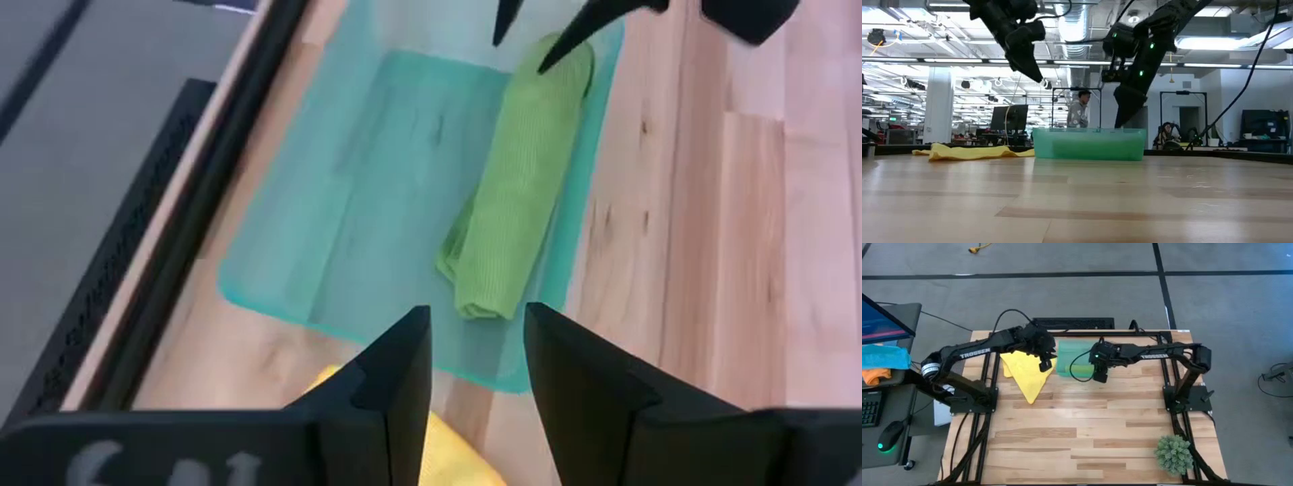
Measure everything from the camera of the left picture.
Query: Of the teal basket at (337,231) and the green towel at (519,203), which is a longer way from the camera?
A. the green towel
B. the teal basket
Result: B. the teal basket
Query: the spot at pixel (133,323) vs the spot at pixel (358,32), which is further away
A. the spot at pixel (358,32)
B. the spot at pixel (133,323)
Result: A. the spot at pixel (358,32)
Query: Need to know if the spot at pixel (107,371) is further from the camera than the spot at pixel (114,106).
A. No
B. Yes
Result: A. No
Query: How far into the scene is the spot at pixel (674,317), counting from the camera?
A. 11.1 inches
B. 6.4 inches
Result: A. 11.1 inches
